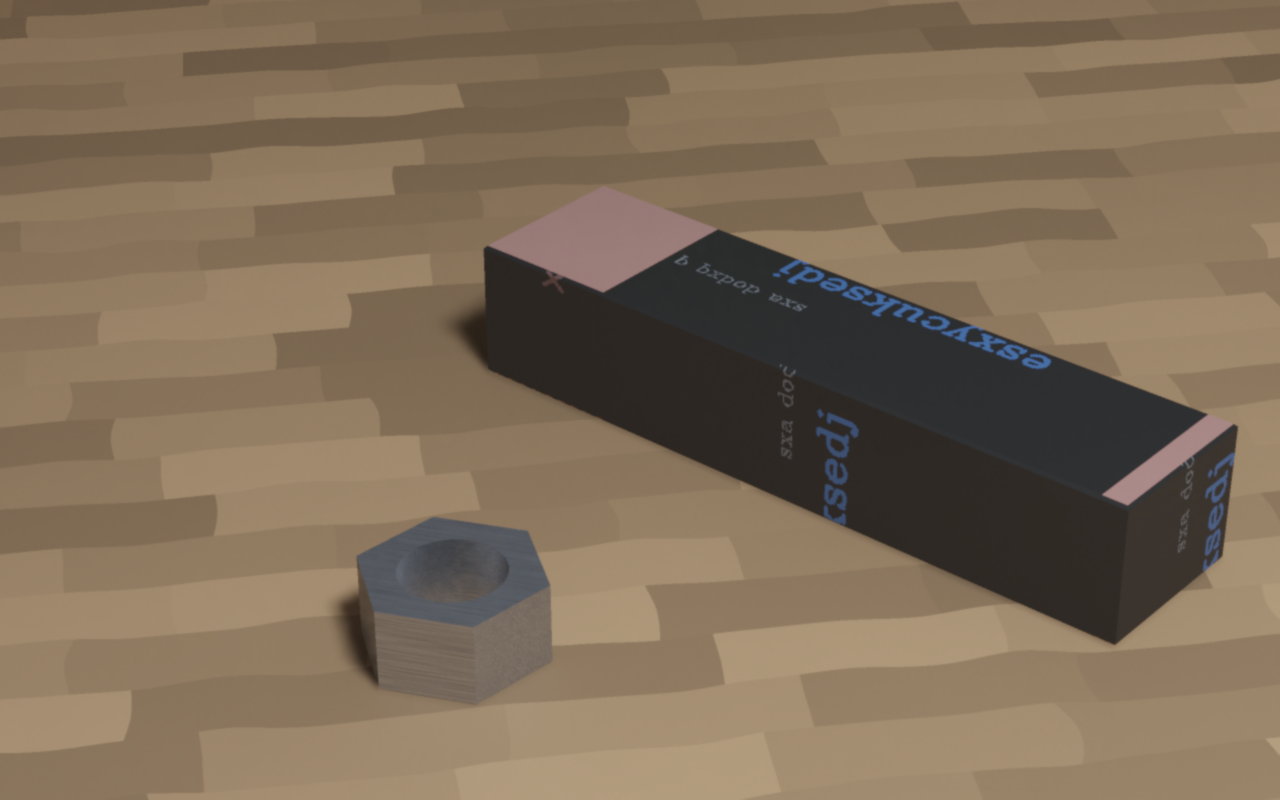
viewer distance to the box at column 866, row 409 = 63.7 cm
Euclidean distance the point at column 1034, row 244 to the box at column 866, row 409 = 16.3 cm
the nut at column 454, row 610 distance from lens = 59.4 cm
